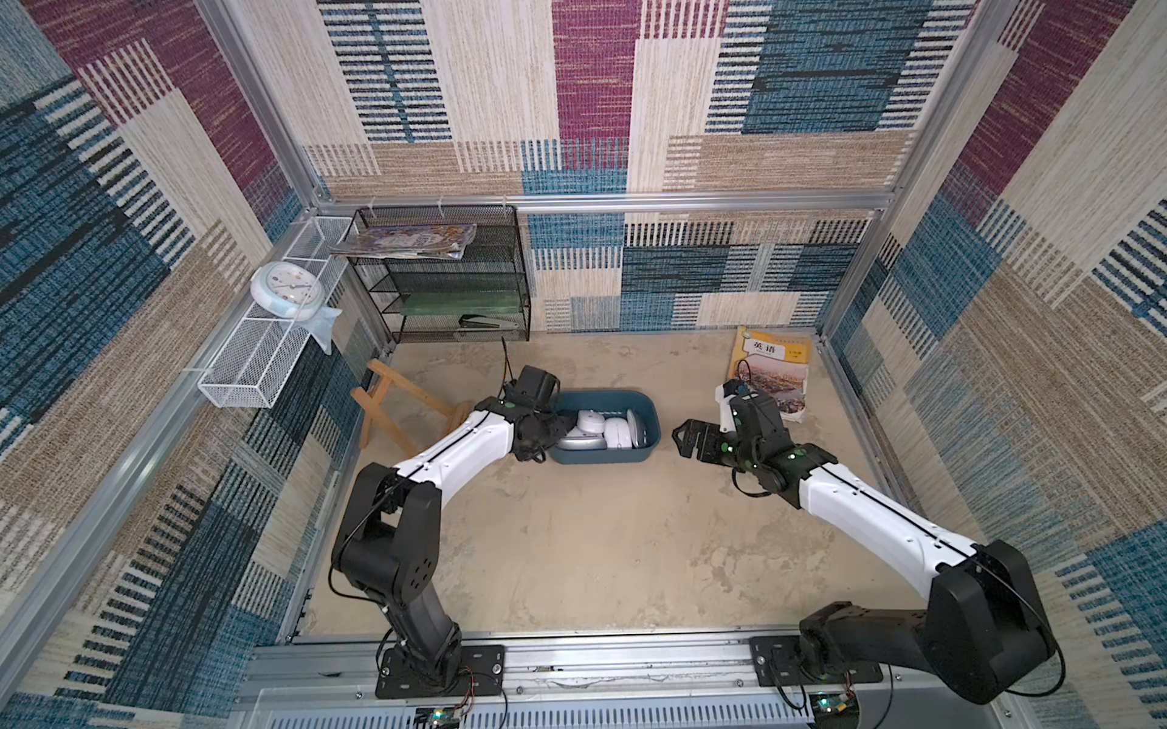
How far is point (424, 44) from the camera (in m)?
0.741
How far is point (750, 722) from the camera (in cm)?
70.9
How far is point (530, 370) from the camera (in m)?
0.743
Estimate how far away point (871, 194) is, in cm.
95.6
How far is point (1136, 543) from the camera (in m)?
0.564
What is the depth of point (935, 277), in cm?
87.2
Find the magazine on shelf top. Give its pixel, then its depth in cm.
(406, 237), 91.8 cm
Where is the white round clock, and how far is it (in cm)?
(289, 288), 76.2 cm
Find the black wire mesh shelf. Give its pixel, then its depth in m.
(481, 295), 1.138 m
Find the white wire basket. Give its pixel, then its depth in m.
(294, 287), 0.767 m
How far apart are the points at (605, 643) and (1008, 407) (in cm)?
76.1
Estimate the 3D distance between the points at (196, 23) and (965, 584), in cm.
118.8
